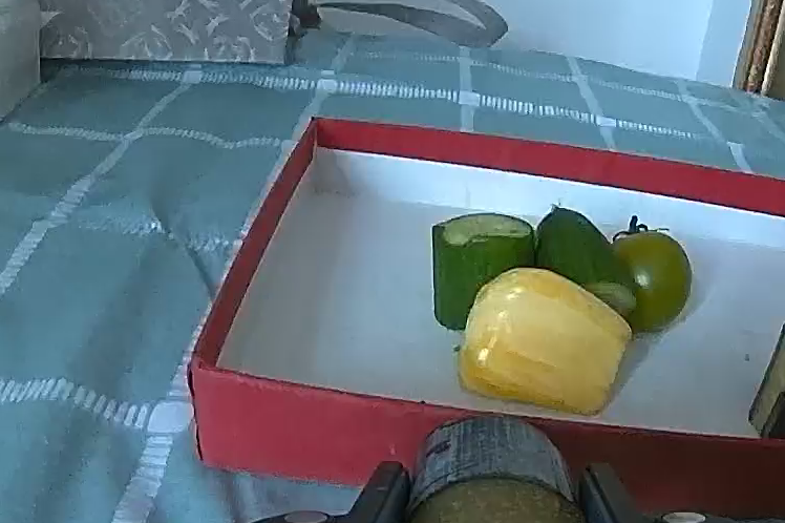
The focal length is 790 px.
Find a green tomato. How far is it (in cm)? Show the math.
Location: (656, 264)
Endpoints: (645, 228), (667, 324)
Span in pixels = √((667 − 645)² + (324 − 228)²) = 98 px
True span ≈ 3.5 cm
Depth = focal length × true span ÷ span in pixels = 790 × 3.5 ÷ 98 = 28.2 cm
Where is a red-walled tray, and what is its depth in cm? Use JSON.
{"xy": [305, 420], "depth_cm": 18.5}
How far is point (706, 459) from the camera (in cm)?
19.3
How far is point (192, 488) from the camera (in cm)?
19.0
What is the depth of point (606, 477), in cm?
12.8
